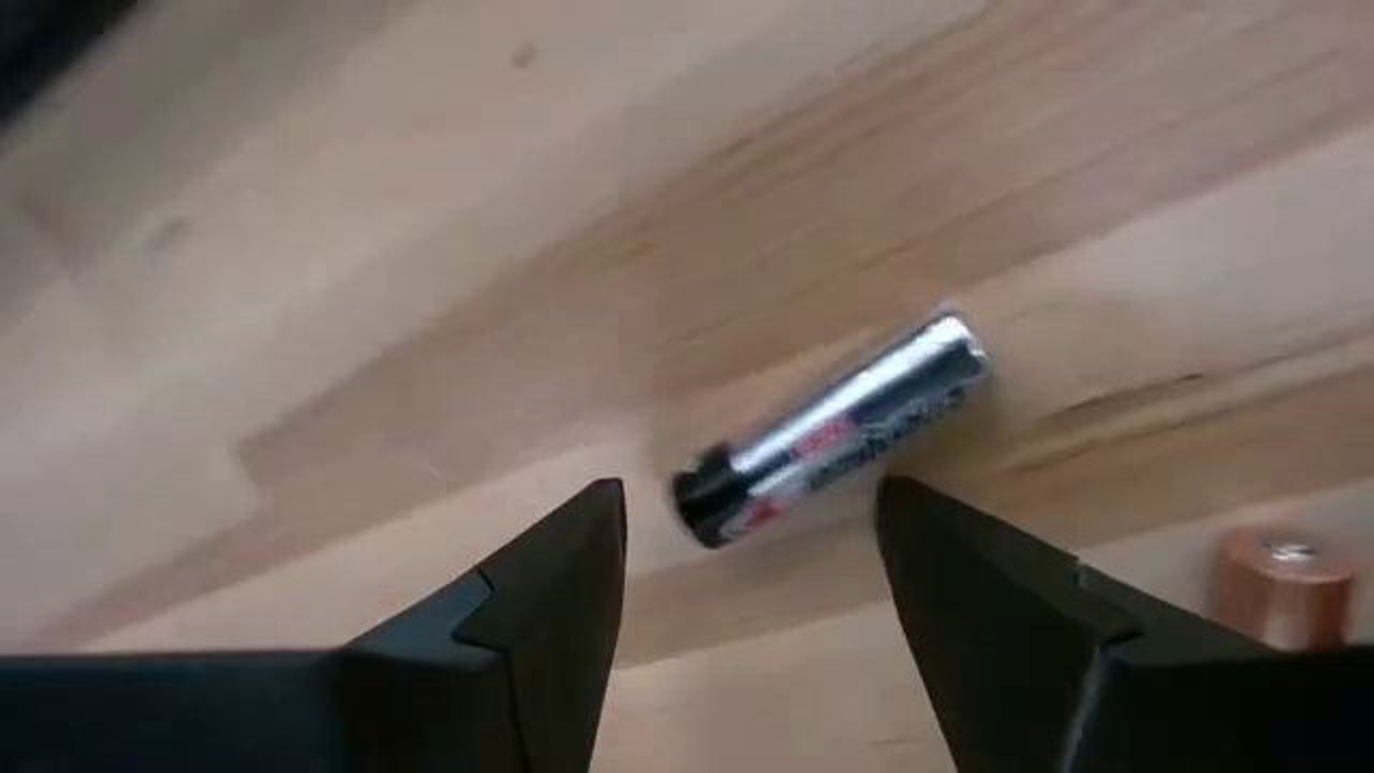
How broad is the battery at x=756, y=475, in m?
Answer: 0.012 m.
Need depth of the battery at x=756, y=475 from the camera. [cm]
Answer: 10.3 cm.
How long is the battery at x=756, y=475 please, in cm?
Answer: 5.1 cm.
